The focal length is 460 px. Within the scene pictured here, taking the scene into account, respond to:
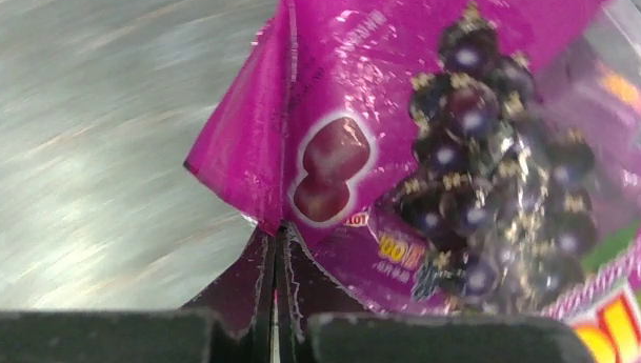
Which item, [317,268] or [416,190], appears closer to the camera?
[317,268]

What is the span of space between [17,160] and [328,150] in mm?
131

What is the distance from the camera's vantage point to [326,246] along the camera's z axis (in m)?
0.12

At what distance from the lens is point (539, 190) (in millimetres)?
126

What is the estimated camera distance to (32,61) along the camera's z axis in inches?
6.54

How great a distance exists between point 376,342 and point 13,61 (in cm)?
19.0

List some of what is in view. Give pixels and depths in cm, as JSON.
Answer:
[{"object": "crinkly grape-print bag", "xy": [468, 136], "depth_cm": 12.2}]

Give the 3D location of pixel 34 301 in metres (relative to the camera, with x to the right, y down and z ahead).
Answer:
(-0.117, 0.049, 0.175)

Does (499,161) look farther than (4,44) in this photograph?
No

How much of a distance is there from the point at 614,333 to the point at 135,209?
0.17 metres

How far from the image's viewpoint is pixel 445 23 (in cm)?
12.1

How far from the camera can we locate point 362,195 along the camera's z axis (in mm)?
123

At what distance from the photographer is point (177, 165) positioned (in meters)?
0.18

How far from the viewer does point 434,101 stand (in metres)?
0.12

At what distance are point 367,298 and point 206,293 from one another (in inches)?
2.08

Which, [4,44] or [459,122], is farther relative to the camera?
[4,44]

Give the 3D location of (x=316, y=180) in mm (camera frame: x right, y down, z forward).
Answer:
(-1, 0, 123)

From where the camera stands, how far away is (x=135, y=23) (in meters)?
0.17
